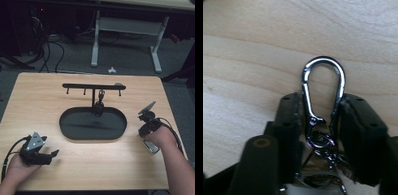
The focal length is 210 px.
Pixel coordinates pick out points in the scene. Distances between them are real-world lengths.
How far is the spot at (x=369, y=84) to the spot at (x=356, y=21)? A rough figure will do. Tell me briefly.
Looks like 3 cm.
How far is the keychain clip seen at (x=322, y=91) from where the picture was taken? A rough figure will do. Tell me briefly.
Roughly 10 cm from the viewpoint.
What distance separates the spot at (x=349, y=182) from the camera? A rough figure will do. Tell me briefly.
Looks like 11 cm.
i need the depth for the spot at (x=290, y=108)
A rough figure will do. Tell me briefly.
It's roughly 8 cm from the lens.
The spot at (x=290, y=108) is how far from the keychain clip seen at (x=322, y=91)? A rough figure will do. Tell me briefly.
It comes to 3 cm.
